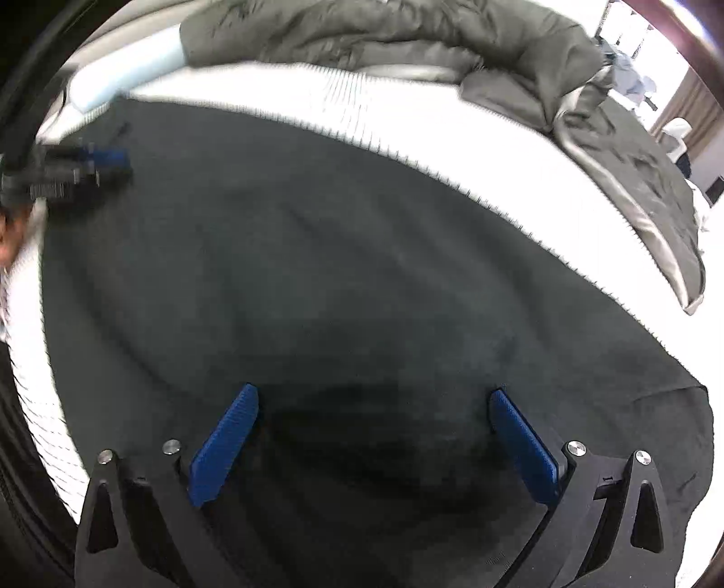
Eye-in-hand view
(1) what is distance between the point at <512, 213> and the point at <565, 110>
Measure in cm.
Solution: I get 35 cm.
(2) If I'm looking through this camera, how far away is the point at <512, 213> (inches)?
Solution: Close to 8 in.
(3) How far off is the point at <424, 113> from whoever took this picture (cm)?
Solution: It's 28 cm away.
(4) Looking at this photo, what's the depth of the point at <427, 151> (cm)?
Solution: Somewhere near 23 cm.
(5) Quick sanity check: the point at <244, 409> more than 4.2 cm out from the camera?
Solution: Yes.
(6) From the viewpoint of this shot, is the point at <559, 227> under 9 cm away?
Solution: No.
